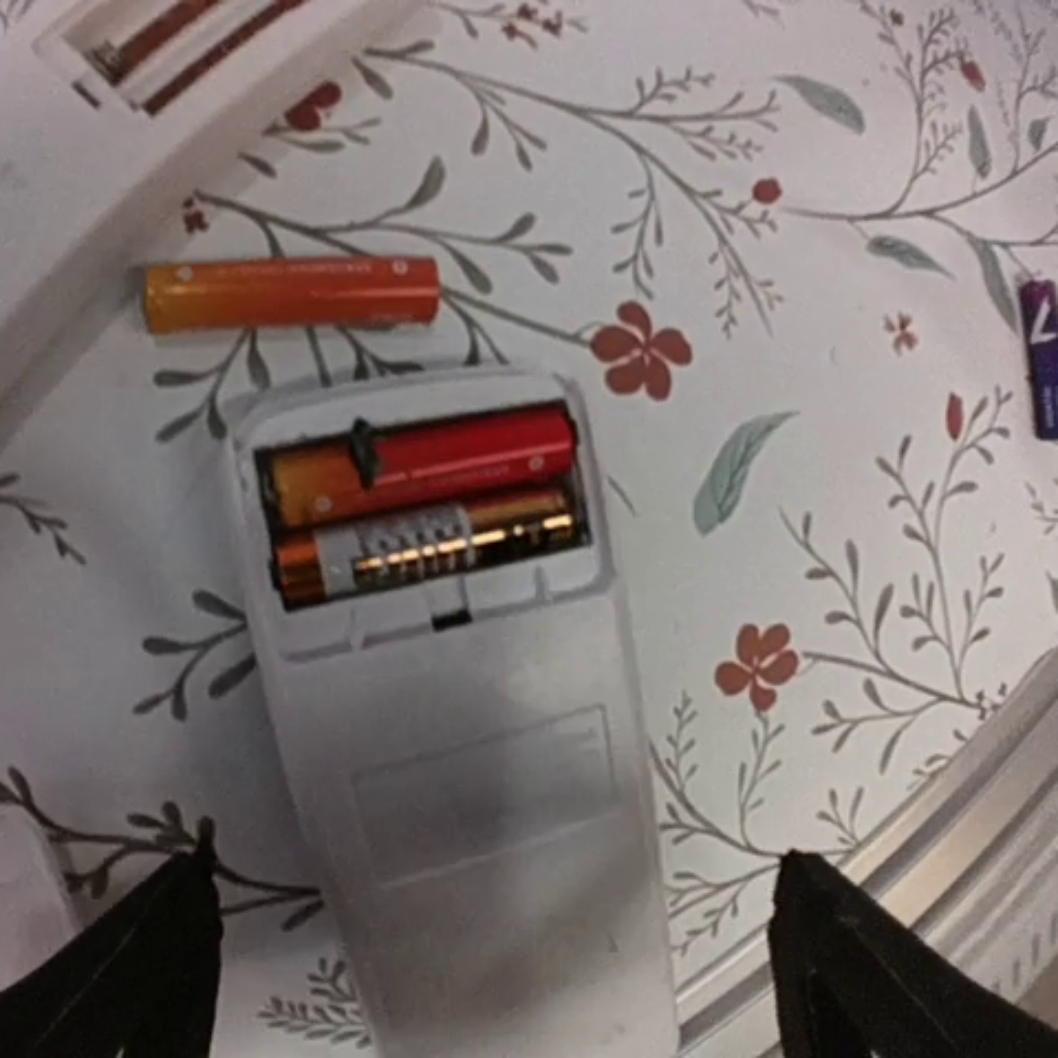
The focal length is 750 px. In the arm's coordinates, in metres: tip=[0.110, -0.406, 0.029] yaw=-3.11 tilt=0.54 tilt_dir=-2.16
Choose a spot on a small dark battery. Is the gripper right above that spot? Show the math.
Small dark battery: pixel (1045, 353)
Spot straight below the gripper: (478, 873)
Error right in the image ≈ 0.159 m
Error up in the image ≈ 0.094 m
Image right, in the arm's axes = (cos(yaw), sin(yaw)) = (cos(-3.11), sin(-3.11)) = (-1.000, -0.032)
Image up, in the arm's axes = (-sin(yaw), cos(yaw)) = (0.032, -1.000)
Move = error right * image right + error up * image up = 0.159 * (-1.000, -0.032) + 0.094 * (0.032, -1.000) = (-0.156, -0.099) m
Goal = tip + move = (0.110, -0.406) + (-0.156, -0.099) = (-0.046, -0.505) m
Distance to move = sqrt((-0.156)^2 + (-0.099)^2) = 0.185 m
Lined up (within 0.02 m)? 0.185 >= 0.02, so no
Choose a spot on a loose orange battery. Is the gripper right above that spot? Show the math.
Loose orange battery: pixel (292, 289)
Spot straight below the gripper: (478, 873)
Error right in the image ≈ -0.024 m
Error up in the image ≈ 0.084 m
Image right, in the arm's axes = (cos(yaw), sin(yaw)) = (cos(-3.11), sin(-3.11)) = (-1.000, -0.032)
Image up, in the arm's axes = (-sin(yaw), cos(yaw)) = (0.032, -1.000)
Move = error right * image right + error up * image up = -0.024 * (-1.000, -0.032) + 0.084 * (0.032, -1.000) = (0.027, -0.083) m
Goal = tip + move = (0.110, -0.406) + (0.027, -0.083) = (0.137, -0.489) m
Distance to move = sqrt(0.027^2 + (-0.083)^2) = 0.087 m
Lined up (within 0.02 m)? 0.087 >= 0.02, so no
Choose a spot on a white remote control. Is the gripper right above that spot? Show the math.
White remote control: pixel (457, 796)
Spot straight below the gripper: (478, 873)
Error right in the image ≈ -0.004 m
Error up in the image ≈ 0.013 m
Image right, in the arm's axes = (cos(yaw), sin(yaw)) = (cos(-3.11), sin(-3.11)) = (-1.000, -0.032)
Image up, in the arm's axes = (-sin(yaw), cos(yaw)) = (0.032, -1.000)
Move = error right * image right + error up * image up = -0.004 * (-1.000, -0.032) + 0.013 * (0.032, -1.000) = (0.004, -0.013) m
Goal = tip + move = (0.110, -0.406) + (0.004, -0.013) = (0.114, -0.419) m
Distance to move = sqrt(0.004^2 + (-0.013)^2) = 0.014 m
Lined up (within 0.02 m)? 0.014 < 0.02, so yes
